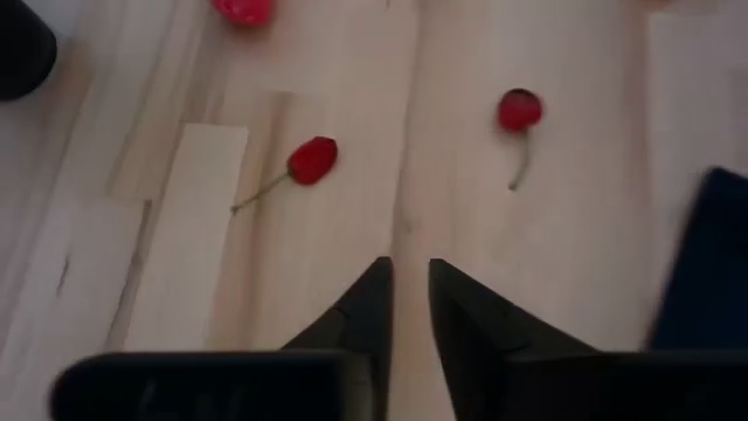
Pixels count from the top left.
The real width of the red fruit @ (520, 105) is roughly 2cm.
The camera sees the green stem @ (274, 183) at a depth of 22cm.
The 3D distance between the red fruit @ (520, 105) and the green stem @ (274, 183) comes to 14cm.
